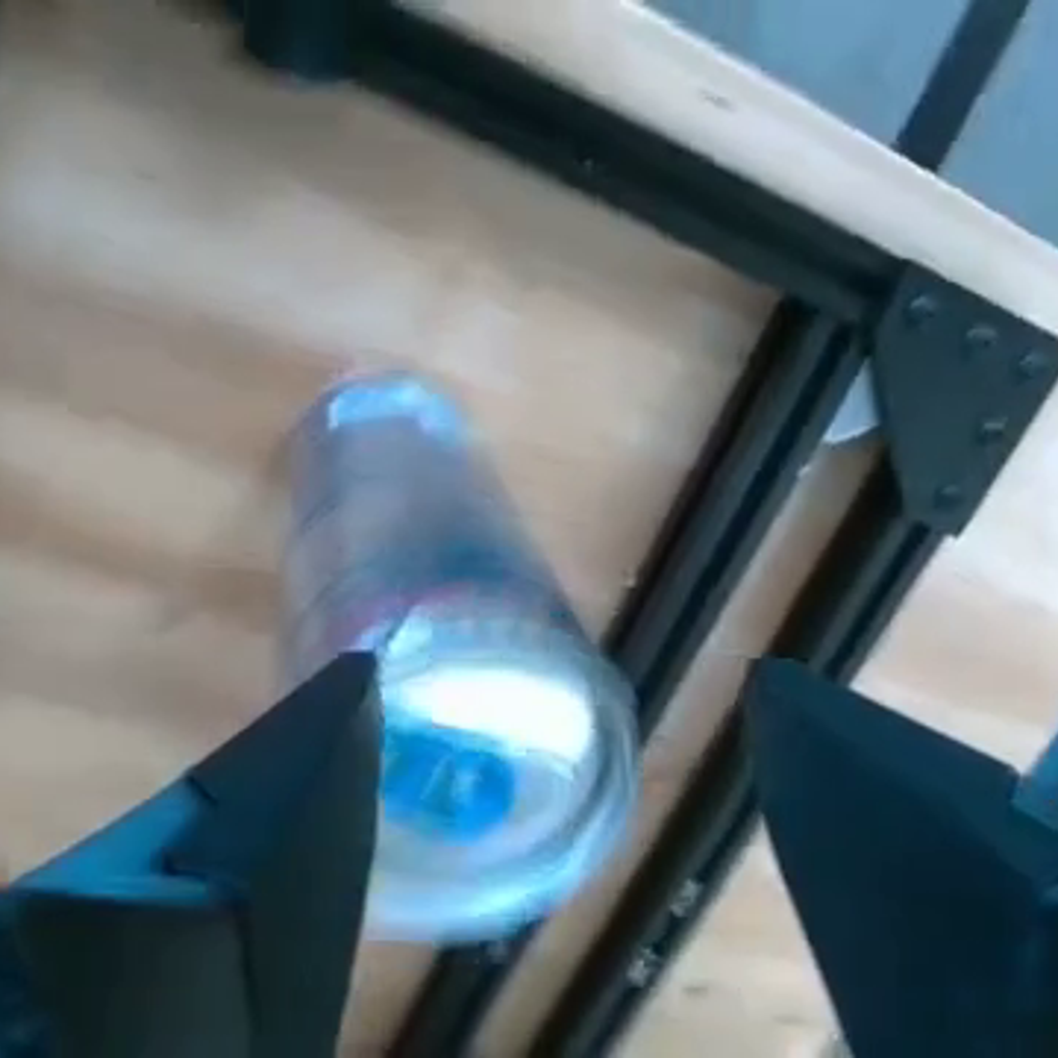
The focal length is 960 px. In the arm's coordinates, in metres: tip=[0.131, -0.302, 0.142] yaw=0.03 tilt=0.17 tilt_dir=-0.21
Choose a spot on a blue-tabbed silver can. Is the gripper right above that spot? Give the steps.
Blue-tabbed silver can: at (521, 833)
Spot straight below the gripper: (540, 590)
Offset right in the picture: about -0.005 m
Offset up in the picture: about -0.035 m
Picture right, in the arm's axes = (cos(yaw), sin(yaw)) = (cos(0.03), sin(0.03)) = (1.000, 0.030)
Picture up, in the arm's axes = (-sin(yaw), cos(yaw)) = (-0.030, 1.000)
Move = offset right * picture right + offset up * picture up = -0.005 * (1.000, 0.030) + (-0.035) * (-0.030, 1.000) = (-0.004, -0.035) m
Target = tip + move = (0.131, -0.302) + (-0.004, -0.035) = (0.127, -0.337) m
Length of the move = sqrt((-0.004)^2 + (-0.035)^2) = 0.035 m
Lined up (within 0.02 m)? 0.035 >= 0.02, so no
